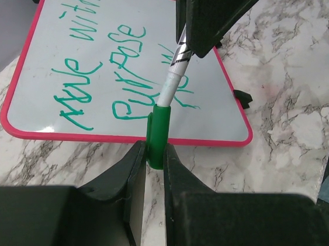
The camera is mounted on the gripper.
Of the black clip @ (244, 97) and pixel (117, 168), the camera is closer to pixel (117, 168).
The distance separating the black clip @ (244, 97) and pixel (121, 82) is roughly one hundred seventy-four millimetres.
Pixel (126, 142) is at a depth of two hundred thirty-one millimetres.
The direct distance between pixel (192, 24) and pixel (183, 169) works out to seventy-five millimetres.
Straight-line distance, pixel (117, 168) to pixel (220, 224): seventy-four millimetres.
Comparing pixel (183, 169) with pixel (220, 224), the object at greater depth is pixel (183, 169).
